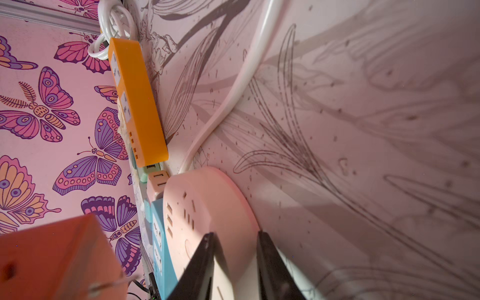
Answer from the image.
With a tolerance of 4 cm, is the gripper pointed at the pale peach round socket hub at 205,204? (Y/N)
Y.
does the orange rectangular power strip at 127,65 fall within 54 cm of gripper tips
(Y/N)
Y.
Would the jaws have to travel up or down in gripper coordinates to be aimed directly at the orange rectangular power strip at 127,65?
Up.
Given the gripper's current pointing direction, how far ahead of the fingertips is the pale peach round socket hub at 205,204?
0.012 m.
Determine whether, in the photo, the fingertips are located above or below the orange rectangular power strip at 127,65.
Below.
